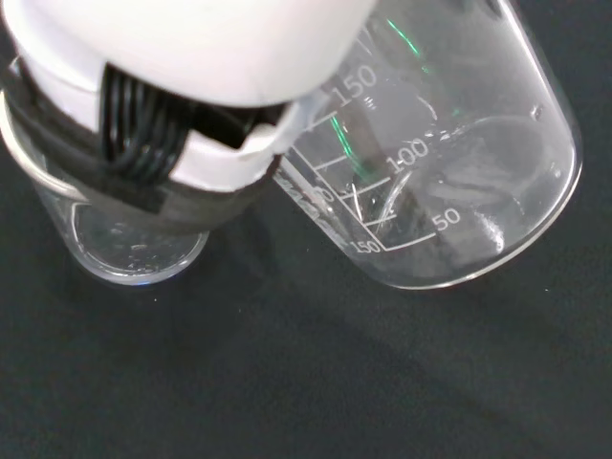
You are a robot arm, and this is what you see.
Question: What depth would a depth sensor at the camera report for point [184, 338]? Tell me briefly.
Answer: Estimated at 0.259m.

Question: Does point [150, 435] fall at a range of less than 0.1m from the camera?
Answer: No

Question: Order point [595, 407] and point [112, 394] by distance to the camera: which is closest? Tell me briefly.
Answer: Point [112, 394], it seems.

